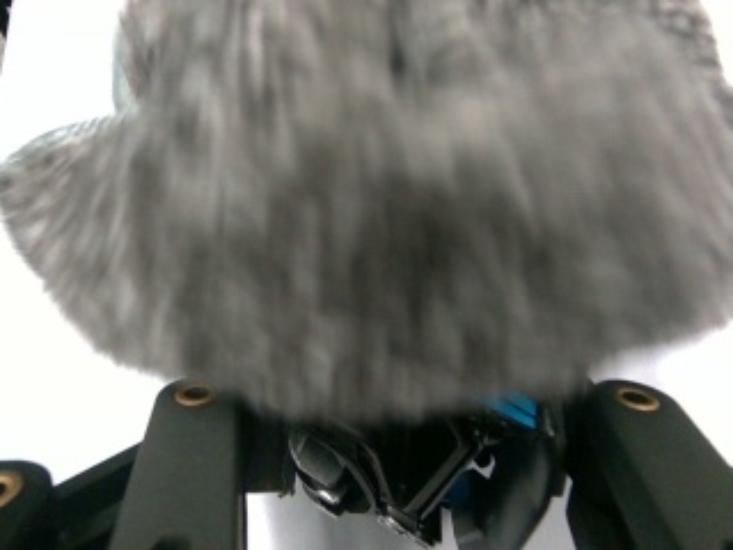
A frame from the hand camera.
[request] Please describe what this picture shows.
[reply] A large, blurry, grey furry object fills the upper part of the view above dark gripper parts with brass-coloured rings, against a bright white background.
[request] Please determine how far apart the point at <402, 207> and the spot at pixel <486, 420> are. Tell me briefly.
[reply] Somewhere around 37 millimeters.
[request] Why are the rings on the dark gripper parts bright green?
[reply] They are not green; they are brass-coloured.
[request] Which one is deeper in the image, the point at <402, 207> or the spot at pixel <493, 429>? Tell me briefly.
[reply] Farther: the spot at pixel <493, 429>
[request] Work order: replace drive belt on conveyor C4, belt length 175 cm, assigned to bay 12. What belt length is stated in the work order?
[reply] 175 cm
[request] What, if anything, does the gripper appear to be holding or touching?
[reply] Apparently a grey, furry object.
